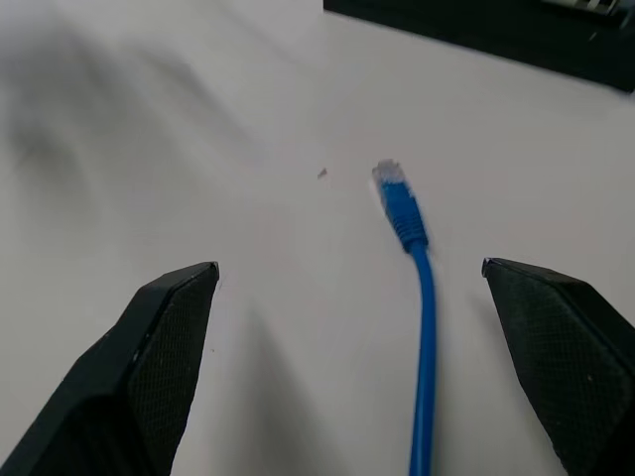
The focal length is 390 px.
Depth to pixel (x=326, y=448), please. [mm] 104 mm.
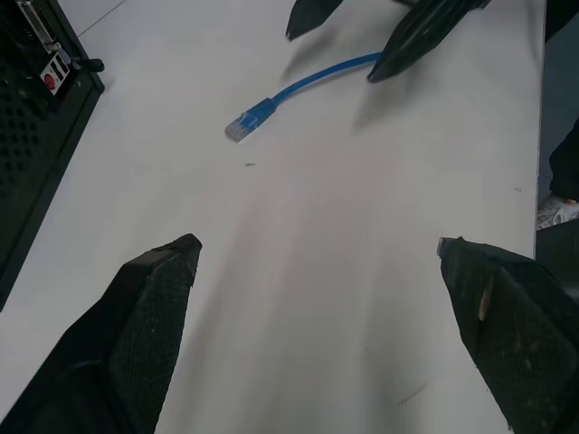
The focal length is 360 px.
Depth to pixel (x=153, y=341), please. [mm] 71 mm.
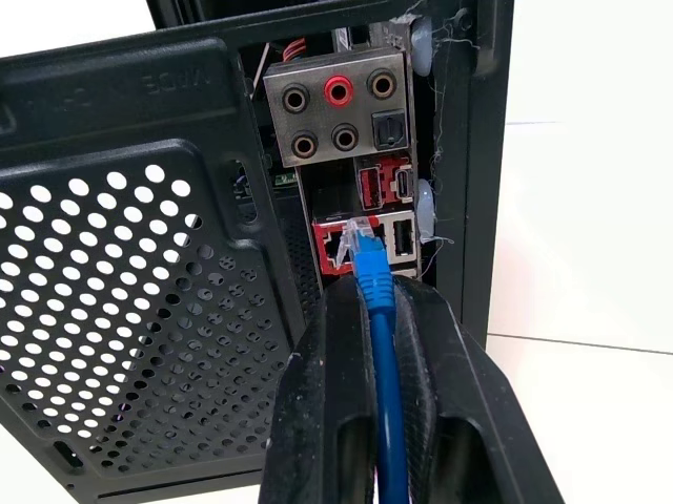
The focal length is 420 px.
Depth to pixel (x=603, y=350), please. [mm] 224 mm.
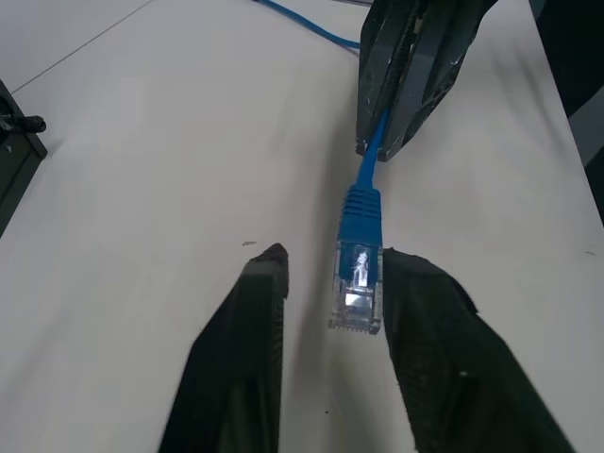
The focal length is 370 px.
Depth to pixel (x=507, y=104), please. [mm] 243 mm.
